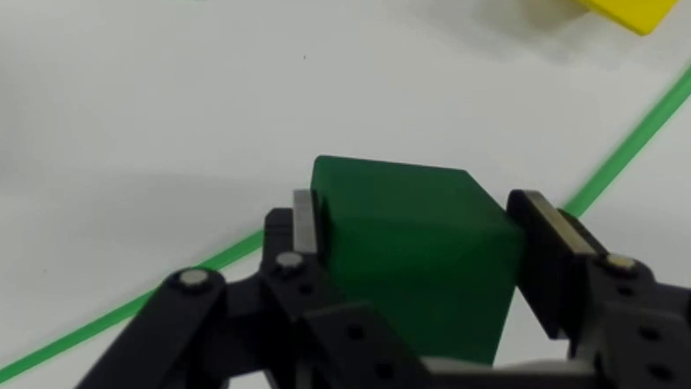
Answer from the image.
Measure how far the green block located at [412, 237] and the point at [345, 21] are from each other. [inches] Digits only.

6.2

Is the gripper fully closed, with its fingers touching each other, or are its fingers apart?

Open, with its fingers apart.

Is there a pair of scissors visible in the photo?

No, there is no pair of scissors visible in the photo.

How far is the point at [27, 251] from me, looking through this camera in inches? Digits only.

12.9

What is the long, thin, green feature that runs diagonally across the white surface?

It is a green line or strip on the white surface.

